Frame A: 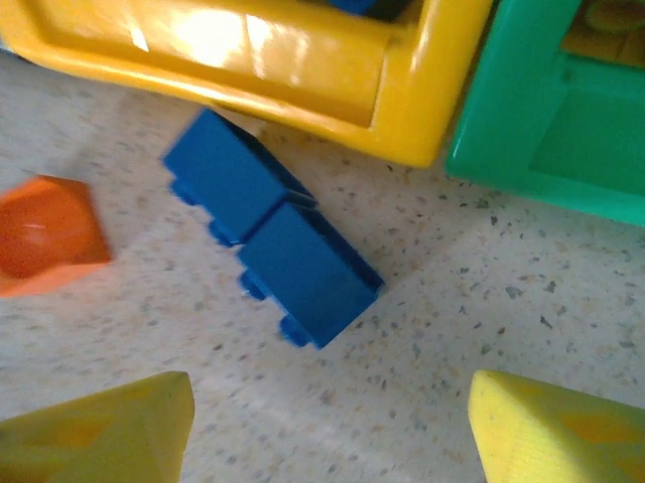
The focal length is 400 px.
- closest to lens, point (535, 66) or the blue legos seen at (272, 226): point (535, 66)
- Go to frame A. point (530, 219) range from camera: 0.111m
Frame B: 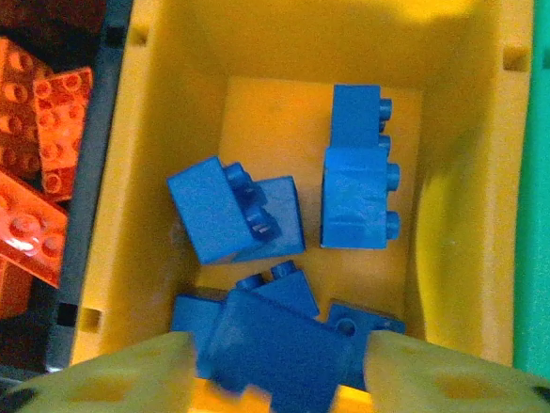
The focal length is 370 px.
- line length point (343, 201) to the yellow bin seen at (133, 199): 0.065m
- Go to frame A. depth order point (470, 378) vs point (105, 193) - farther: point (105, 193)
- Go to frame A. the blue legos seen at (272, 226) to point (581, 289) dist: 0.086m
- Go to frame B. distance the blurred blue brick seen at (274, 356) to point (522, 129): 0.090m
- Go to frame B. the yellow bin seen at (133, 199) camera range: 0.113m
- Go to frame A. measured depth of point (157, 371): 0.137m
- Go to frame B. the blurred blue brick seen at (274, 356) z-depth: 0.092m
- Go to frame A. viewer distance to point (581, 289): 0.109m
